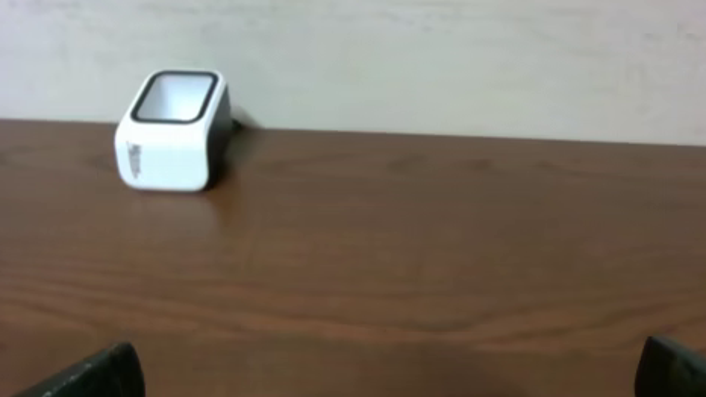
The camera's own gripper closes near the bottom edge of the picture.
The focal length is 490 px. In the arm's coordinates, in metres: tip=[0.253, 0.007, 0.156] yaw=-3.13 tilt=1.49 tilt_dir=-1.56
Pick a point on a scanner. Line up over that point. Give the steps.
Scanner: pixel (174, 129)
Where the gripper would land: below the picture
Error right in the picture ~ -0.190 m
Error up in the picture ~ 0.355 m
Picture right, in the arm's axes = (cos(yaw), sin(yaw)) = (cos(-3.13), sin(-3.13)) = (-1.000, -0.012)
Picture up, in the arm's axes = (-sin(yaw), cos(yaw)) = (0.012, -1.000)
Move = error right * picture right + error up * picture up = -0.190 * (-1.000, -0.012) + 0.355 * (0.012, -1.000) = (0.194, -0.353) m
New position = tip + move = (0.253, 0.007) + (0.194, -0.353) = (0.447, -0.346) m
Length of the move = sqrt(0.194**2 + (-0.353)**2) = 0.403 m
Already lined up (within 0.02 m)? 0.403 >= 0.02, so no
